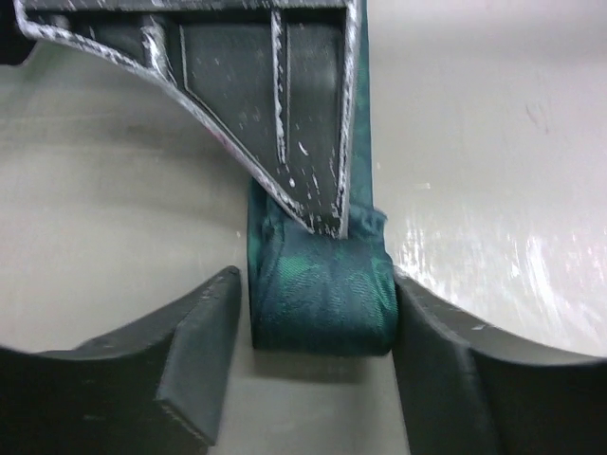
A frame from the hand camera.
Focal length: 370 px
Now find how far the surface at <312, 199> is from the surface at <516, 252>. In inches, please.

About 3.9 in.

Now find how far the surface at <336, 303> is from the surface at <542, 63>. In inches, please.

About 7.5 in.

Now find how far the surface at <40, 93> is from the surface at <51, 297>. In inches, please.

About 4.1 in.

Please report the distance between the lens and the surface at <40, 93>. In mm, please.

It's about 181 mm away.

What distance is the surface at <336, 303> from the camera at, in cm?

That's 11.6 cm.

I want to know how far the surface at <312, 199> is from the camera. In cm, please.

It's roughly 12.7 cm from the lens.

